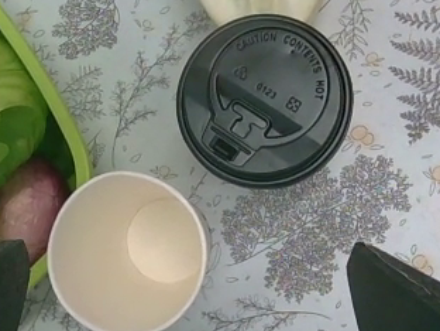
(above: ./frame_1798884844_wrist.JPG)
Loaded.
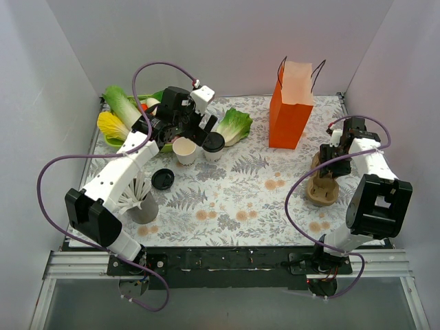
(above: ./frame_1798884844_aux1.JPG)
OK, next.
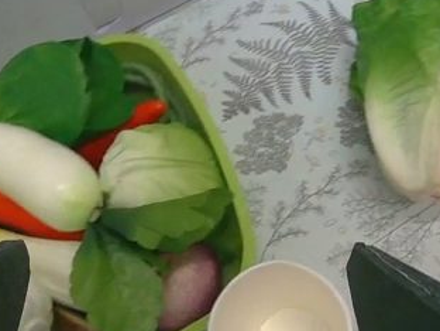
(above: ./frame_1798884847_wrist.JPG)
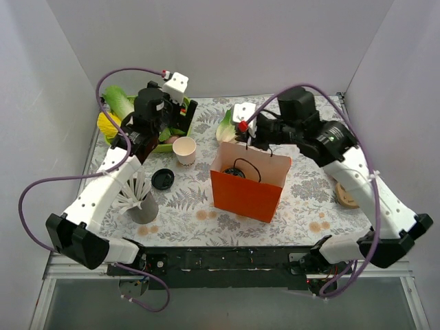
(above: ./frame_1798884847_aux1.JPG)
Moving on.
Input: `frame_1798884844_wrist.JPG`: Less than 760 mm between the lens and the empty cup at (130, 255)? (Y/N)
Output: Y
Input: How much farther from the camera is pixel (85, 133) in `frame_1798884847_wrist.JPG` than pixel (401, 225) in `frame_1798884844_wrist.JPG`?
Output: 61 mm
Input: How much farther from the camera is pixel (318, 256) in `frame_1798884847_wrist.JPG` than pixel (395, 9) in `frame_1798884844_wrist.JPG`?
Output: 70 mm
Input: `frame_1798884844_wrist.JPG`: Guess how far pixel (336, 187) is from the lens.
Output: About 386 mm
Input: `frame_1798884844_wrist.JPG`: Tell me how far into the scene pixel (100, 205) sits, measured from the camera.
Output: About 329 mm
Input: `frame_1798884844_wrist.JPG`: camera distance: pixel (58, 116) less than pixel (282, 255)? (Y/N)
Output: Y
